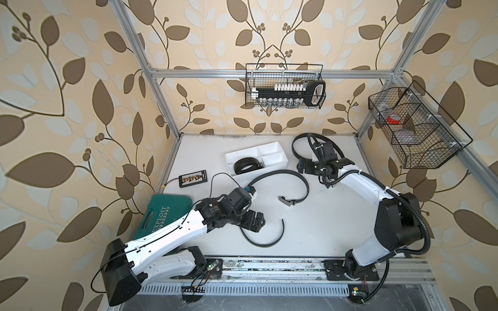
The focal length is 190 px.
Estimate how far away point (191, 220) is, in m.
0.498
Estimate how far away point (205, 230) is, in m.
0.513
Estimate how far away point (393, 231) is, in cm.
45.2
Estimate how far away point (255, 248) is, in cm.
80.7
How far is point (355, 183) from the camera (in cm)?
57.2
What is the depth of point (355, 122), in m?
1.200
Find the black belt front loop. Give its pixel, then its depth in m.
(240, 166), 0.952 m
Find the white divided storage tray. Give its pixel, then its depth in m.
(271, 155), 1.045 m
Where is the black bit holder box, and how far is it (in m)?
(194, 178), 1.003 m
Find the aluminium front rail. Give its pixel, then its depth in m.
(218, 271), 0.745 m
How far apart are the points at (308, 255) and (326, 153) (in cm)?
43.4
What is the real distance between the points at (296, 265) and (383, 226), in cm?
42.6
